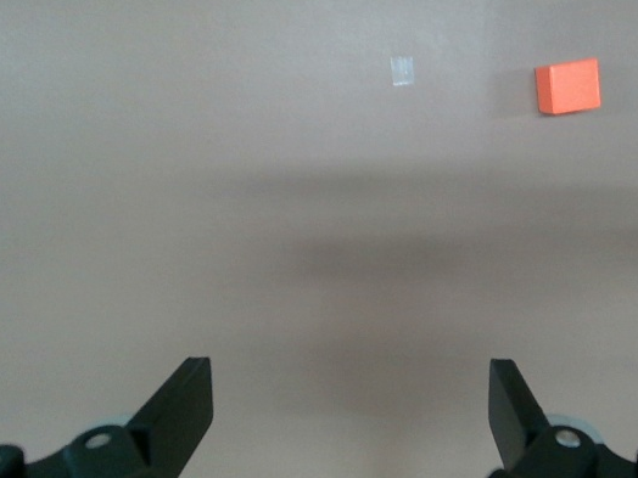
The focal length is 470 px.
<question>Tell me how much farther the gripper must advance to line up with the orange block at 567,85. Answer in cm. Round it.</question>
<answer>33</answer>
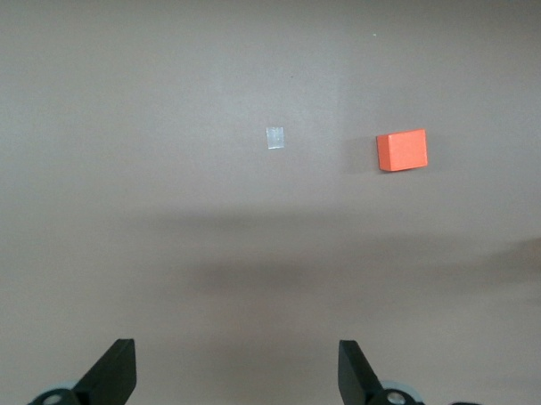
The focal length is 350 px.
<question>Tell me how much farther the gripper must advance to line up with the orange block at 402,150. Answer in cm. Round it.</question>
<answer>31</answer>
